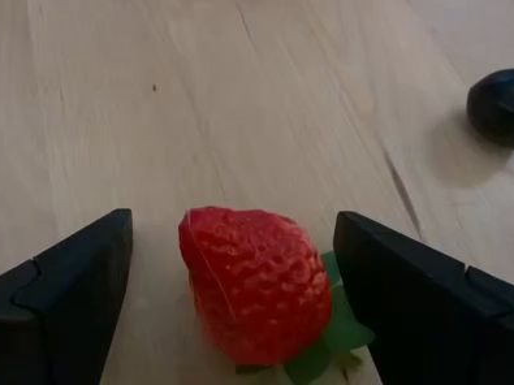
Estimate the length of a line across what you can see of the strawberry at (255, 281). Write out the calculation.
Actual size ≈ 2.8 cm
Edges: (193, 298), (323, 263)
Apparent size = sqrt((323 - 193)^2 + (298 - 263)^2) = 135 px
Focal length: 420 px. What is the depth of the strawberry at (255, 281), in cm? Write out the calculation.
Distance = focal length * actual size / apparent size = 420 * 2.8 / 135 = 8.7 cm
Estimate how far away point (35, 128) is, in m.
0.125
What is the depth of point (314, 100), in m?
0.136
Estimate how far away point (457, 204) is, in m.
0.121
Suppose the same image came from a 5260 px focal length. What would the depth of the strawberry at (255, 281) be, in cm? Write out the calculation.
Distance = focal length * actual size / apparent size = 5260 * 2.8 / 135 = 109.1 cm
